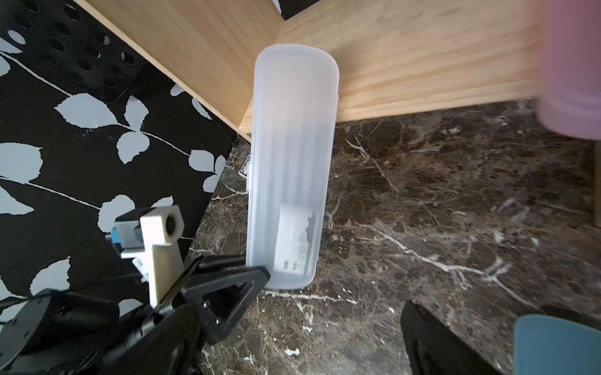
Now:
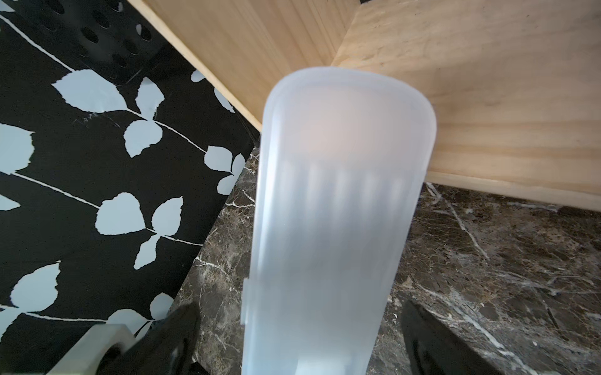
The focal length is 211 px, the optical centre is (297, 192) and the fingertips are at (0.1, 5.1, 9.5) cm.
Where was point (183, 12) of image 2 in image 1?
[153, 40]
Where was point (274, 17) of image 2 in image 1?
[216, 38]
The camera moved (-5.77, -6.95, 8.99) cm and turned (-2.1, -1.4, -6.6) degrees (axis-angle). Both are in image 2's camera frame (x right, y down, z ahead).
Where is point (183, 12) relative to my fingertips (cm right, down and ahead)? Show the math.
Match in image 1: (153, 40)
Lens distortion: small
Corrected for the turn = (153, 40) rotated by (2.1, 1.4, 6.6) degrees = (175, 15)
Shift in x = 175 - 183 = -8 px, too small to triangulate
Depth by eye ≈ 13.3 cm
Right of the camera ≈ -7.2 cm
Down from the camera ≈ -10.7 cm
Offset = (right, down, depth) - fingertips = (-7.2, -10.7, 13.3) - (0.1, 5.1, 9.5) = (-7.3, -15.8, 3.8) cm
Is that point where the fingertips would close? no
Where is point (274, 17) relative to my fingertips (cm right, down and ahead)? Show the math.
Match in image 1: (216, 38)
Lens distortion: small, but non-square pixels can throw off triangulation
Depth by eye ≈ 17.8 cm
Right of the camera ≈ -2.0 cm
Down from the camera ≈ -13.9 cm
Offset = (right, down, depth) - fingertips = (-2.0, -13.9, 17.8) - (0.1, 5.1, 9.5) = (-2.1, -19.0, 8.3) cm
Is that point where the fingertips would close? no
